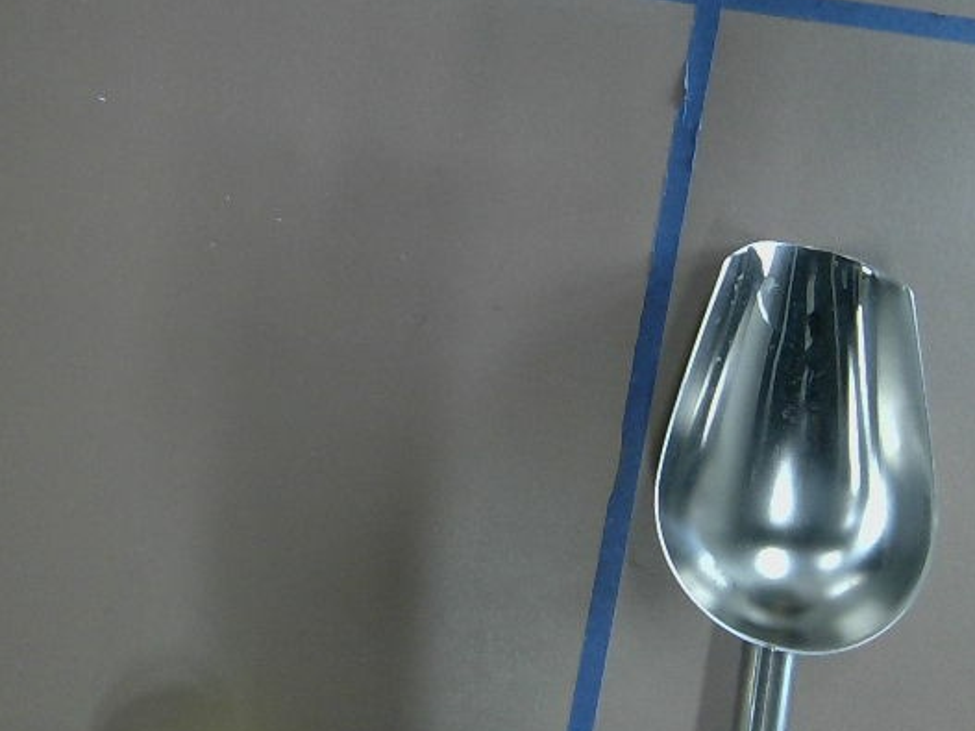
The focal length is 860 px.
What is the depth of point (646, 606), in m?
0.344
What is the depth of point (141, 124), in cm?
35.7
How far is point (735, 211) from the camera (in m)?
0.340
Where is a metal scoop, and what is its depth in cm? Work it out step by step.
Pixel: (796, 476)
Edges: (794, 247), (794, 654)
Size in pixels = 654 - 247 = 407 px
Actual size ≈ 14.8 cm
Depth = focal length * actual size / size in pixels = 860 * 14.8 / 407 = 31.3 cm
